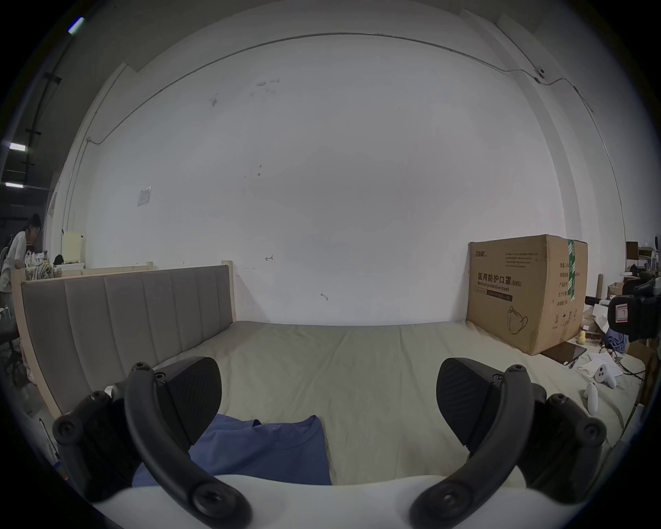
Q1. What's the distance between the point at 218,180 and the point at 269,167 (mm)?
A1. ~398mm.

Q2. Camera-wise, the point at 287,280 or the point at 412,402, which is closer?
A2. The point at 412,402.

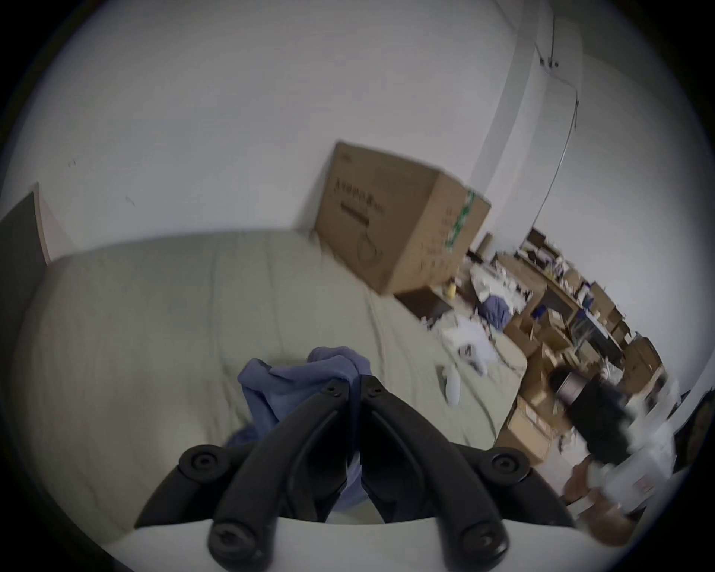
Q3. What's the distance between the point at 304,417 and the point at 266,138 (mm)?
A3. ~983mm.

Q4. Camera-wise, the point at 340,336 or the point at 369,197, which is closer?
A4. The point at 340,336.

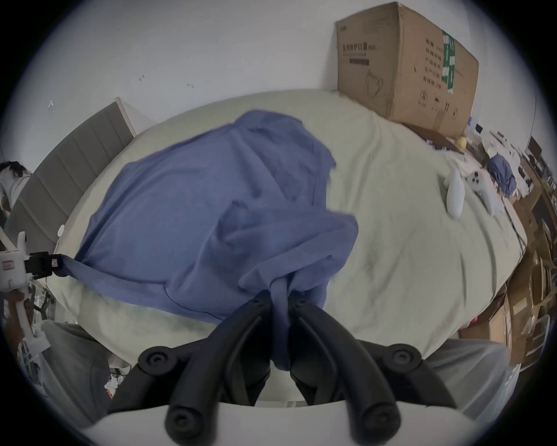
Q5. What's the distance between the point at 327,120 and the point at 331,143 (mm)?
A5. ~155mm.

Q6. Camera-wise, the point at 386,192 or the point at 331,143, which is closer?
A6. The point at 386,192.

